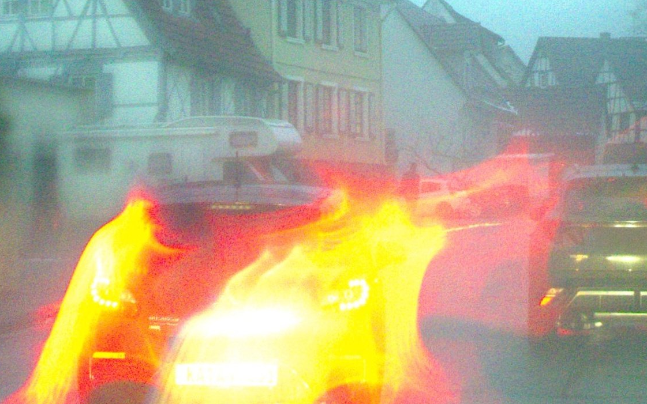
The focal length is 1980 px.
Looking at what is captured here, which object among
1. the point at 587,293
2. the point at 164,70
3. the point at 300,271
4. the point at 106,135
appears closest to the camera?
the point at 300,271

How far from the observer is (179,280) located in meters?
9.65

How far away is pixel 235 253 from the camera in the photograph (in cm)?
963

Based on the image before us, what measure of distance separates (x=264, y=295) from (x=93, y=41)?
1673 inches

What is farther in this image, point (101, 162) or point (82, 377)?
point (101, 162)

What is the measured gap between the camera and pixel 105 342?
967 cm

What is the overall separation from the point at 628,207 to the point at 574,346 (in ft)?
4.25

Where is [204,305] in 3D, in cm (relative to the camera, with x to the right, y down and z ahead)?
(-58, 50, 965)

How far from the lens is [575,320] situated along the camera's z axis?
1695cm

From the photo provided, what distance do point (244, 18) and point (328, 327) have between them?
4788cm

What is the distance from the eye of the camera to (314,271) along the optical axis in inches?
381

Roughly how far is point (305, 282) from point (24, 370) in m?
1.43

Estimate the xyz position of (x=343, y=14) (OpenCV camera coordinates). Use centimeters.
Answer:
(61, -586, 6204)

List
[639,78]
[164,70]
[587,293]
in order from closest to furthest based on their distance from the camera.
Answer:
[587,293]
[639,78]
[164,70]

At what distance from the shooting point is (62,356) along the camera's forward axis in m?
9.49

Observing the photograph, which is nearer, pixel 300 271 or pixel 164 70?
pixel 300 271

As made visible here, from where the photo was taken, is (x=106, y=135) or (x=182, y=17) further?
(x=182, y=17)

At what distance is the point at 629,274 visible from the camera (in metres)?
16.7

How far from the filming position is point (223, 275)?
9.67 m

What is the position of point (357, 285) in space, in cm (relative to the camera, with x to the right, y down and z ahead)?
(17, 41, 973)

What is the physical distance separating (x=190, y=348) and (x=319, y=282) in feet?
2.31

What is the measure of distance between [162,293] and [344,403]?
1.03 m

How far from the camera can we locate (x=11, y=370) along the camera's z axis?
966 cm
